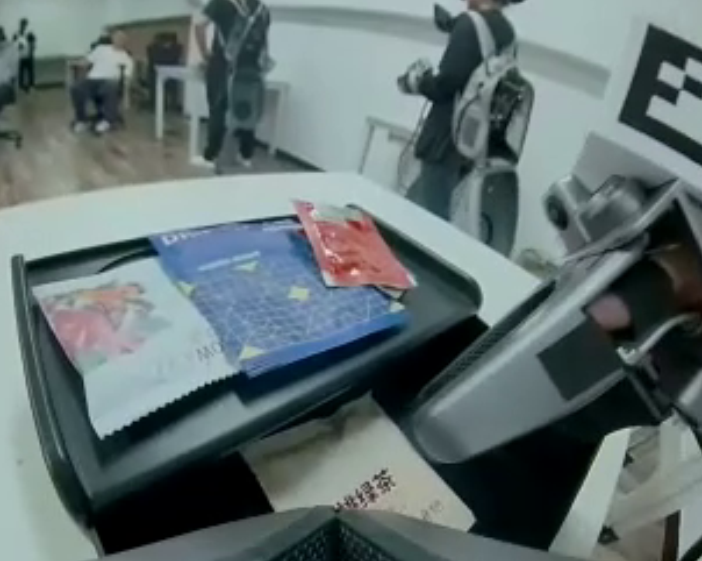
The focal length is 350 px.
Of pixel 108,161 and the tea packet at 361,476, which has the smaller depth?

The tea packet at 361,476.

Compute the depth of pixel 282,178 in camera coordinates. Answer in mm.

Somewhere near 568 millimeters.

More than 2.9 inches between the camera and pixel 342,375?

Yep.

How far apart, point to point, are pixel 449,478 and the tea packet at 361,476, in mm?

Estimated: 53 millimeters.

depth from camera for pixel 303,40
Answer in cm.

283.3 centimeters from the camera.

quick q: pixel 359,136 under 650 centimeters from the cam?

Yep.

